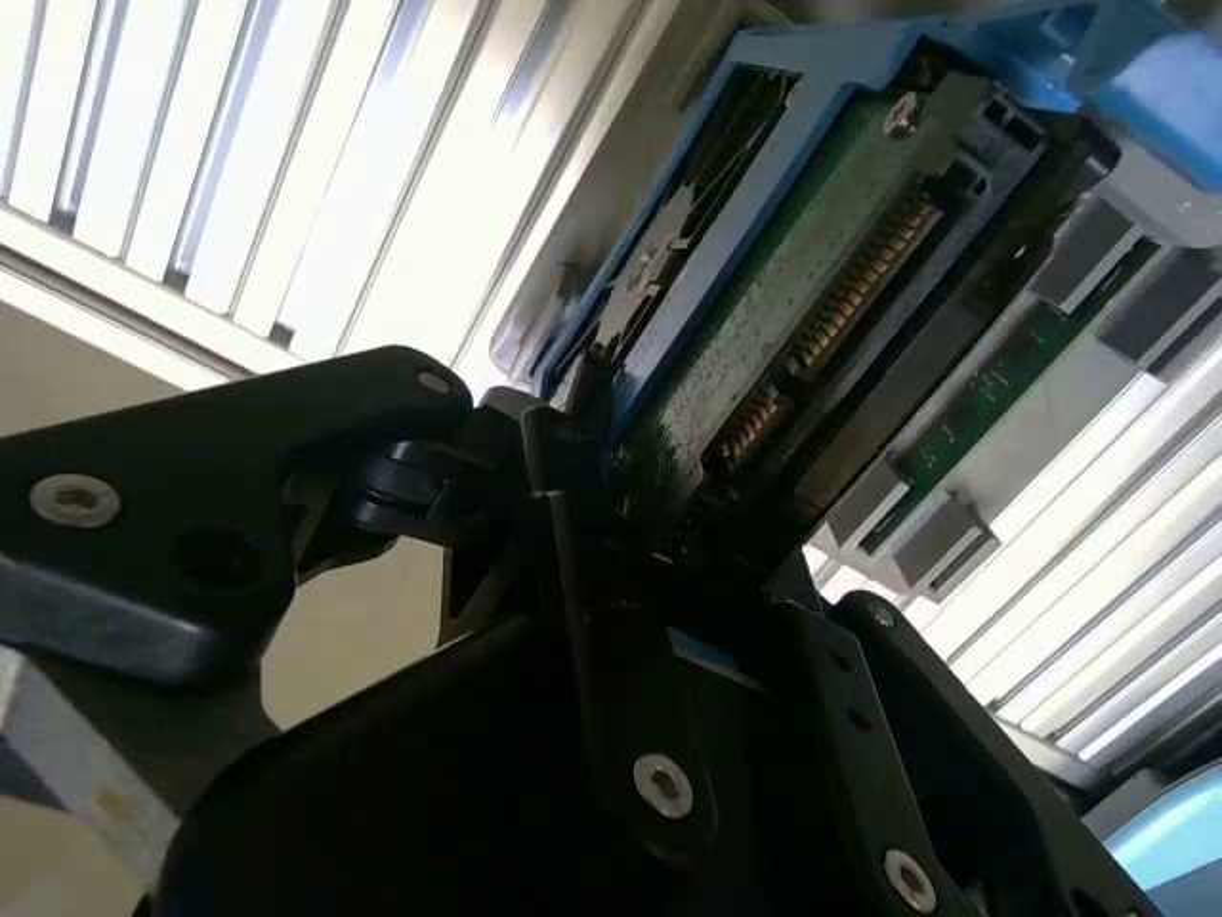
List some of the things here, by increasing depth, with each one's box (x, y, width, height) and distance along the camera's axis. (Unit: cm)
- green circuit board: [617, 86, 361, 434], 10.2 cm
- green circuit board: [861, 239, 298, 313], 25.1 cm
- white slatted panel: [0, 0, 676, 373], 26.2 cm
- white slatted panel: [895, 346, 327, 420], 33.2 cm
- light blue plastic object: [1106, 764, 116, 126], 33.8 cm

